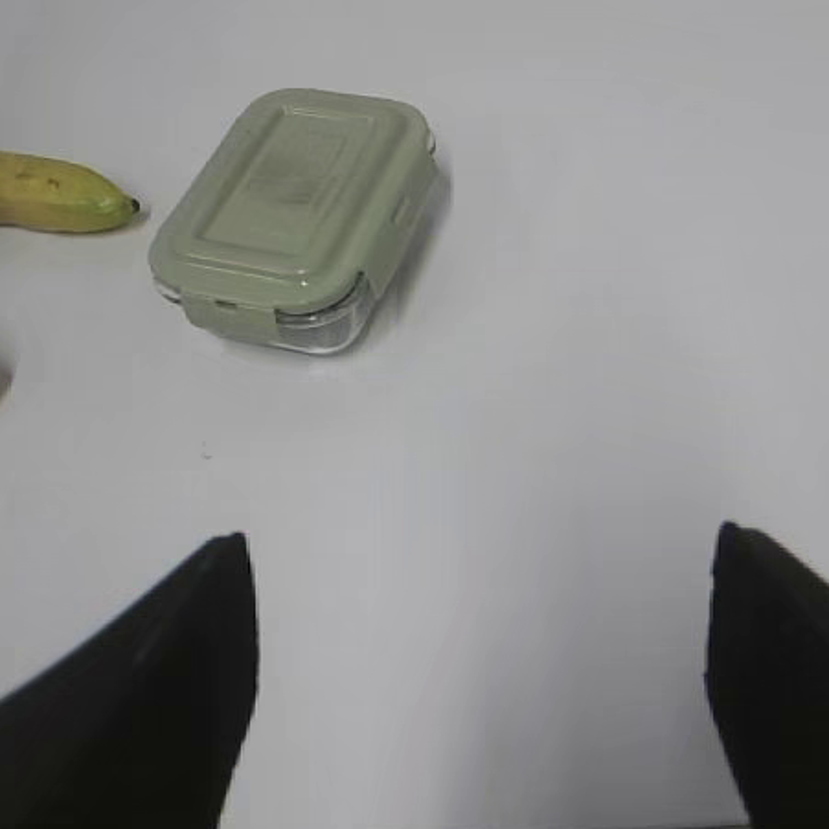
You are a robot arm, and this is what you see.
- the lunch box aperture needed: 4.3 inches
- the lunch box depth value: 16.0 inches
